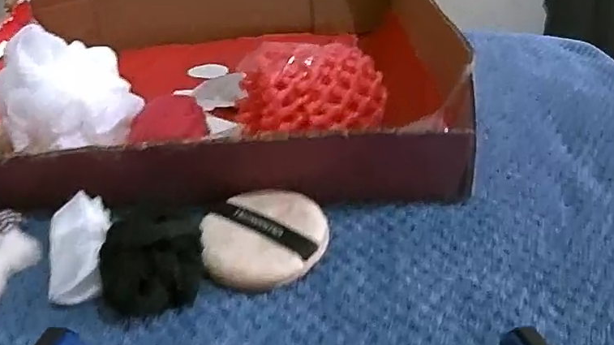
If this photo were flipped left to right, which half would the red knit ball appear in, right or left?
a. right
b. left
a
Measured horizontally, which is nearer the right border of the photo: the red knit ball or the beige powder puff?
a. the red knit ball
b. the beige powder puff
b
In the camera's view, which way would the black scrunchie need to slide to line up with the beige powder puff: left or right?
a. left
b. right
b
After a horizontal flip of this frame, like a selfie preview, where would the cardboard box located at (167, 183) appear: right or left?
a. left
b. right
b
